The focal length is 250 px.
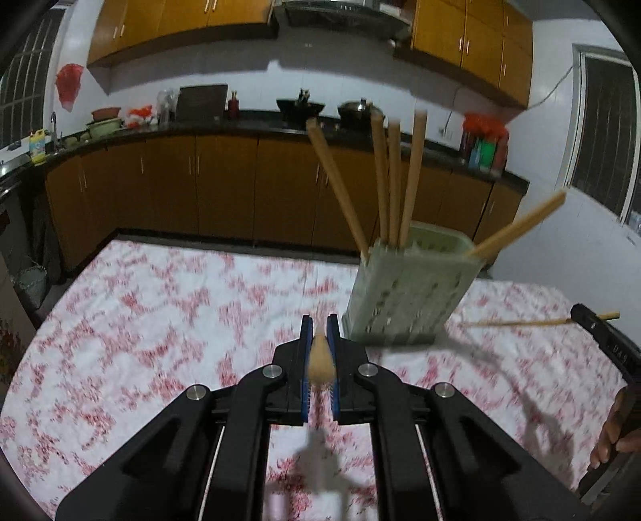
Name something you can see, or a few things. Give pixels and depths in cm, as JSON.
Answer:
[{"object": "kitchen cabinets", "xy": [224, 184], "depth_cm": 132.3}, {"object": "floral-clothed counter", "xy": [160, 321], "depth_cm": 26.1}, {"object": "green chopstick holder", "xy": [405, 289], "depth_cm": 23.9}, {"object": "floral tablecloth", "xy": [140, 321], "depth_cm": 25.1}]

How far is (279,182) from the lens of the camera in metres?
1.339

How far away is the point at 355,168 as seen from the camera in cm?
131.2

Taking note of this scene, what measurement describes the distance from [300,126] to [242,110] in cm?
61.1

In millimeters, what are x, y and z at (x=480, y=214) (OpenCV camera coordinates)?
(1143, -329, 1475)

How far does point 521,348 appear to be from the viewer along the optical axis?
0.998 feet

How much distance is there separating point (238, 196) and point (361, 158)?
741 millimetres

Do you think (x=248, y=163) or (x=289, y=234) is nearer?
(x=248, y=163)

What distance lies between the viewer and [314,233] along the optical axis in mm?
1536

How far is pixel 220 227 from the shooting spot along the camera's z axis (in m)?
1.476

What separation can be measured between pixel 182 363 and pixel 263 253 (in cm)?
134.8

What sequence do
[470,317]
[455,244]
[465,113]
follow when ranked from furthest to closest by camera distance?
[465,113] > [470,317] > [455,244]

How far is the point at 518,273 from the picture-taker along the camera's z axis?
4.712 feet

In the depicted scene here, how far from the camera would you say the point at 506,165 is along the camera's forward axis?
5.076ft

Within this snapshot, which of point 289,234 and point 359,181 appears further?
point 289,234

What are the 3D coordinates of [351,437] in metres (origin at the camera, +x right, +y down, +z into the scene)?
(0.030, 0.168, 0.189)

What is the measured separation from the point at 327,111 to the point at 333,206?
0.792 m

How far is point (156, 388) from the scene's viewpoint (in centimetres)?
18.7
